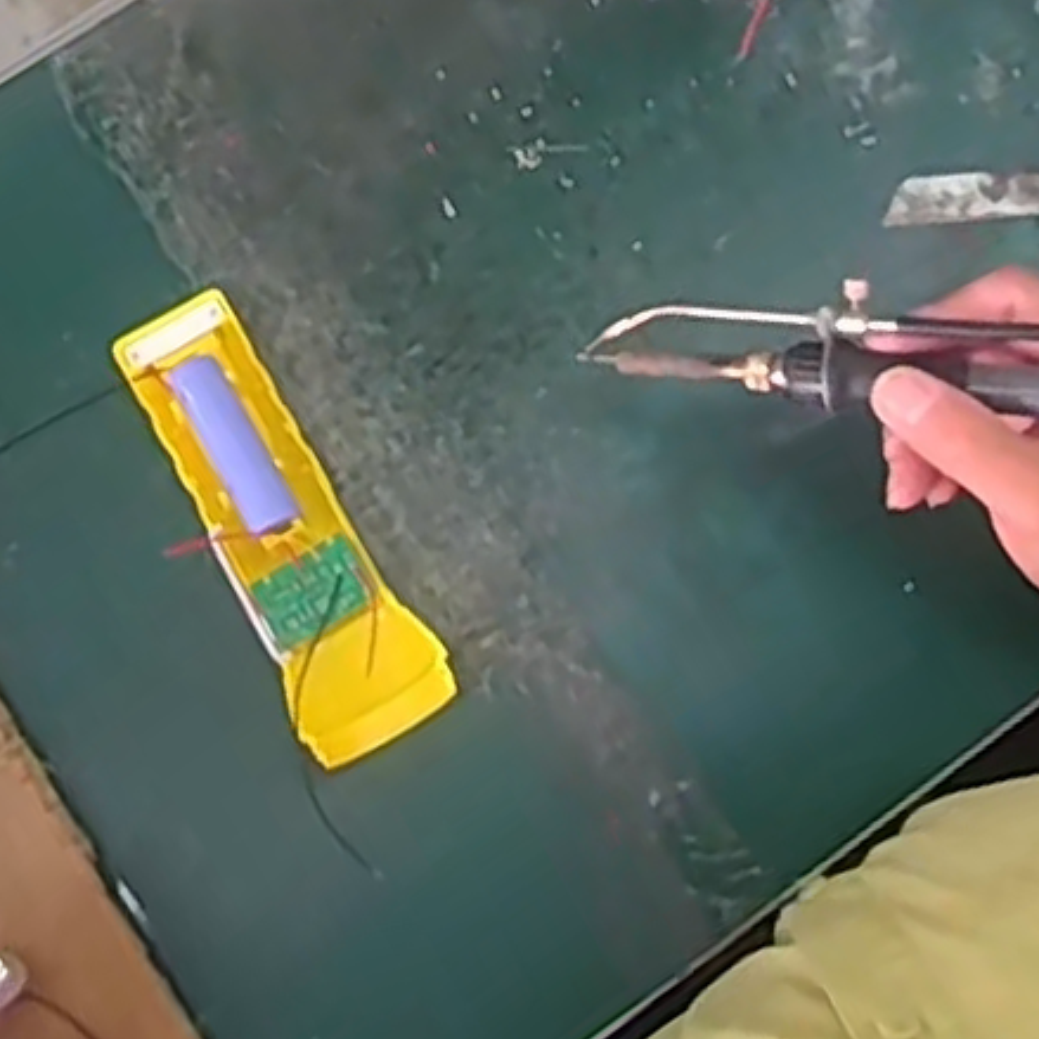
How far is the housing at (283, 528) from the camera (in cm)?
46.3
